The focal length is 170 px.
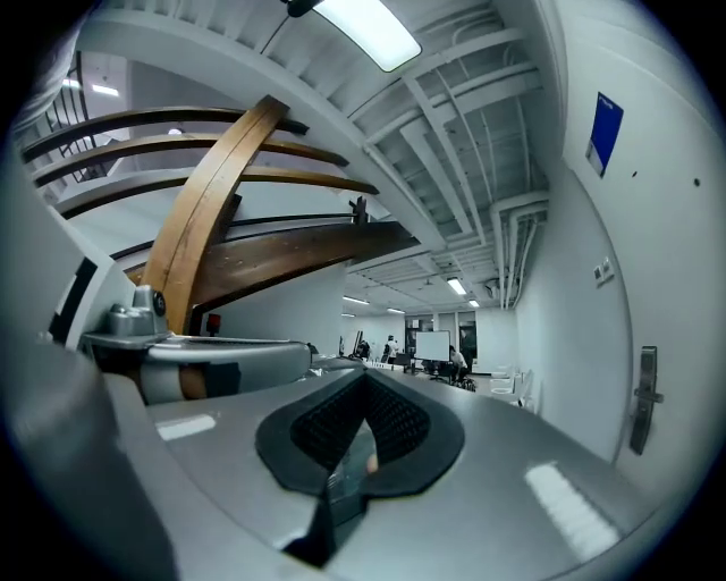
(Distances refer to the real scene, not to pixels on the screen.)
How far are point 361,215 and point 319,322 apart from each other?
2133 millimetres

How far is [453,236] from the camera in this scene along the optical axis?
1737 millimetres

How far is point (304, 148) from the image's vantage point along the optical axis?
2.360ft

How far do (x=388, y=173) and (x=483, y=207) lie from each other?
44.91 inches

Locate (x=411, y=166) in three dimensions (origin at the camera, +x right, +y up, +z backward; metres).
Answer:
(0.367, 0.990, -1.193)

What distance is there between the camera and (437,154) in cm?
90.2

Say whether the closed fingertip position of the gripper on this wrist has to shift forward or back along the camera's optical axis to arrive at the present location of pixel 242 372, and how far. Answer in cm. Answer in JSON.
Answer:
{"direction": "back", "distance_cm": 3.4}

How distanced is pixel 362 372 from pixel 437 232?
1.86m

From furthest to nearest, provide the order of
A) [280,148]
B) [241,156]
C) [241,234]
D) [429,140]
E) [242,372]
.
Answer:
[241,234] > [429,140] > [280,148] > [241,156] > [242,372]

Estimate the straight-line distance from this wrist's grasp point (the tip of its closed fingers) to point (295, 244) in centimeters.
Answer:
75.3

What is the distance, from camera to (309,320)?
2070 mm

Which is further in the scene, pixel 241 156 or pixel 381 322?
pixel 381 322

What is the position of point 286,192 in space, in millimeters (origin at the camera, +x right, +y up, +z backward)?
(-1088, 1311, -2039)

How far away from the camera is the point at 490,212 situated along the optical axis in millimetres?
1142

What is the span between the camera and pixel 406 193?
1222 millimetres

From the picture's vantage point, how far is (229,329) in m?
1.39

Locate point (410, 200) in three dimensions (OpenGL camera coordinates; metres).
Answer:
(0.360, 0.718, -1.284)

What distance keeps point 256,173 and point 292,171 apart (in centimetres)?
17.6

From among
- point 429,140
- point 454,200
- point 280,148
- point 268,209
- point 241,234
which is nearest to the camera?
point 280,148

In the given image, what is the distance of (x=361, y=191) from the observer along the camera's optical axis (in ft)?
3.59

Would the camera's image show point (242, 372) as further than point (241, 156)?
No

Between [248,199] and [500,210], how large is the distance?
2564 millimetres

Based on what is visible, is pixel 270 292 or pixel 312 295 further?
pixel 312 295

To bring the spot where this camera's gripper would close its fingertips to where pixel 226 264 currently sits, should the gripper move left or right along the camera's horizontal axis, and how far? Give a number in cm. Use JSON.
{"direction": "left", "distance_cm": 49.4}

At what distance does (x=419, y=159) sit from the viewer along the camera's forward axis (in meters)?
1.12

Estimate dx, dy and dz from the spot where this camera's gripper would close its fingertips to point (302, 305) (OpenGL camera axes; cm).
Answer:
(-77.9, -16.6, -192.3)

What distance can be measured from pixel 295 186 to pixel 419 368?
5.43 m
